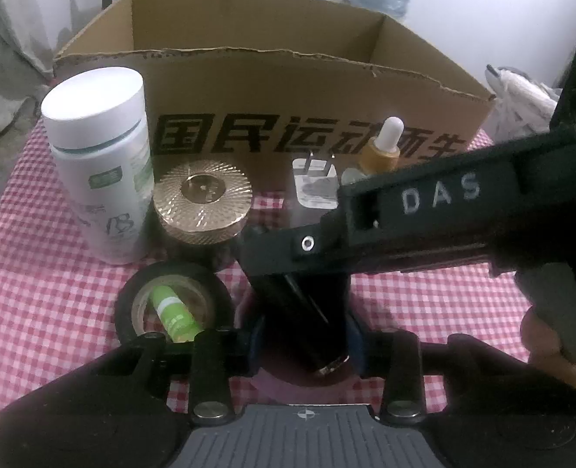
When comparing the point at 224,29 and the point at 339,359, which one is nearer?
the point at 339,359

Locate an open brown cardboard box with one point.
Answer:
(263,82)

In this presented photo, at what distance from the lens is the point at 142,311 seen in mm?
153

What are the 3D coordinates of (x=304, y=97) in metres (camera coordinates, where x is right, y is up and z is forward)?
(0.008, 0.078, 0.174)

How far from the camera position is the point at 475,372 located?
69 millimetres

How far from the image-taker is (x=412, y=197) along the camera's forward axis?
0.237 ft

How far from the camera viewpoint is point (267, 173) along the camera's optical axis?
220mm

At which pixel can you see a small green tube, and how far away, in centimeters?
(176,318), 14.2 centimeters

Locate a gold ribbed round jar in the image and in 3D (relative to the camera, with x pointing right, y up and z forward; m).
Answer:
(202,204), at (-0.045, 0.015, 0.167)

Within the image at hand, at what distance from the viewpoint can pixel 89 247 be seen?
16.8cm

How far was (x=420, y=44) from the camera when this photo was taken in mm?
268

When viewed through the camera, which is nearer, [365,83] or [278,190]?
[365,83]

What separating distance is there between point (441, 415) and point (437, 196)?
0.158 feet

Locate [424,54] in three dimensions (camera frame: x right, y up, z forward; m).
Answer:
(0.130, 0.177, 0.265)

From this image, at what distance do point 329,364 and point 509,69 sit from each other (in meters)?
0.84

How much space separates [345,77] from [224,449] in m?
0.18

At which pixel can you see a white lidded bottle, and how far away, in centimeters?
(102, 161), 12.3 centimeters

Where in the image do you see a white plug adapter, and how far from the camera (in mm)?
(315, 183), 186 mm

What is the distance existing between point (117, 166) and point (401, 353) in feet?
0.44

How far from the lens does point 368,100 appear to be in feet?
0.60

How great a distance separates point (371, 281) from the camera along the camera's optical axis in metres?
0.20
